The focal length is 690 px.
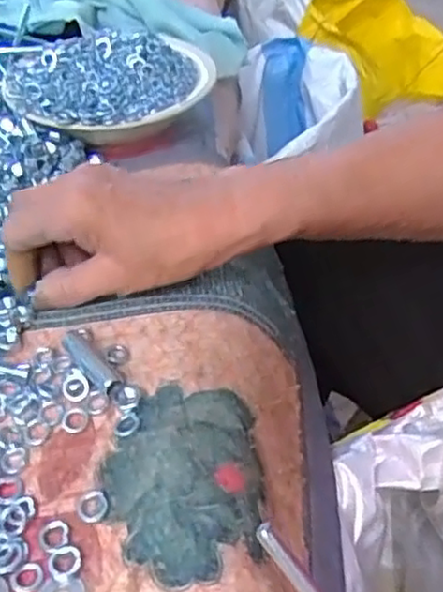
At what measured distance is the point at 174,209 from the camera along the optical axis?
14.32 inches

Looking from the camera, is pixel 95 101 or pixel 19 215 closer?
pixel 19 215

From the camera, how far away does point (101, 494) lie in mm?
303

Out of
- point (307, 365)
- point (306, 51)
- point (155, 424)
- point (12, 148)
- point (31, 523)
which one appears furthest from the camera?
point (306, 51)

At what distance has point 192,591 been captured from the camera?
0.267m

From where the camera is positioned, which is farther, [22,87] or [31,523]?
[22,87]

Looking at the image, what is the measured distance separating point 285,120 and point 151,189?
62.9 cm

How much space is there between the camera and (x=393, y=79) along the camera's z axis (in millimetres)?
1250

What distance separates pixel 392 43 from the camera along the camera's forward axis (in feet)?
3.936

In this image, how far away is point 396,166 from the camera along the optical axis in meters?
0.380

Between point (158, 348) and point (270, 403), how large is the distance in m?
0.064

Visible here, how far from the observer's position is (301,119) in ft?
3.117

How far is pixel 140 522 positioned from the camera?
29.3 cm

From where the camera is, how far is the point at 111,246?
36.1cm

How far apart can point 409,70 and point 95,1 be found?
0.654 metres

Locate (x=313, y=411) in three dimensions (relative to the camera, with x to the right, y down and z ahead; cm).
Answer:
(5.4, 6.8, 41.8)

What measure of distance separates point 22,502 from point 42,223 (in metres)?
0.139

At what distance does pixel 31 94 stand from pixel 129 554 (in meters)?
0.359

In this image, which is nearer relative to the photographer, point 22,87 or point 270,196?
point 270,196

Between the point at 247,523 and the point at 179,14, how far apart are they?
0.540 meters

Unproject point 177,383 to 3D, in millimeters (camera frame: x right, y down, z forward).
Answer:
(-22, 43, 342)

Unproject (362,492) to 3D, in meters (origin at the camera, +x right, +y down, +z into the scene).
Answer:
(0.079, 0.110, 0.401)

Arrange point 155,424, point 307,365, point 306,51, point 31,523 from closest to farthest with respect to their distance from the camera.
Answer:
point 31,523 < point 155,424 < point 307,365 < point 306,51
